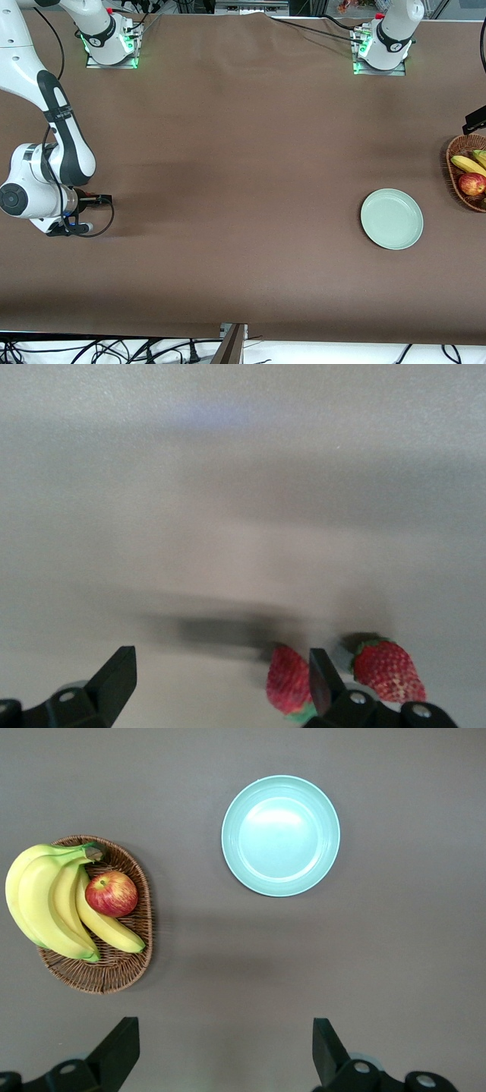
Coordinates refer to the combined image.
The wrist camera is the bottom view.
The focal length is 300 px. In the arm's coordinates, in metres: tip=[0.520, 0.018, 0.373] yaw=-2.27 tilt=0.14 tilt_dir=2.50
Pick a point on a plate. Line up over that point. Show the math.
Plate: pixel (281, 835)
Going straight down, the gripper lands at: (237, 900)
Offset right in the image: about 0.077 m
Offset up in the image: about 0.112 m
Image right, in the arm's axes = (cos(yaw), sin(yaw)) = (cos(-2.27), sin(-2.27)) = (-0.644, -0.765)
Image up, in the arm's axes = (-sin(yaw), cos(yaw)) = (0.765, -0.644)
Move = offset right * image right + offset up * image up = 0.077 * (-0.644, -0.765) + 0.112 * (0.765, -0.644) = (0.036, -0.131) m
New position = tip + move = (0.520, 0.018) + (0.036, -0.131) = (0.556, -0.113) m
Distance to move = sqrt(0.036^2 + (-0.131)^2) = 0.136 m
Already lined up (within 0.02 m)? 0.136 >= 0.02, so no
